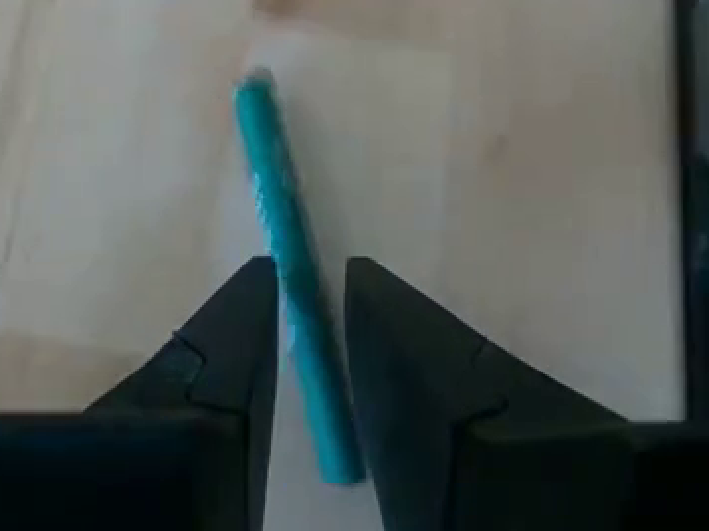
Report fingertip-to-teal-green marker at (286, 222) range. Report lengths in m.
=> roughly 0.02 m
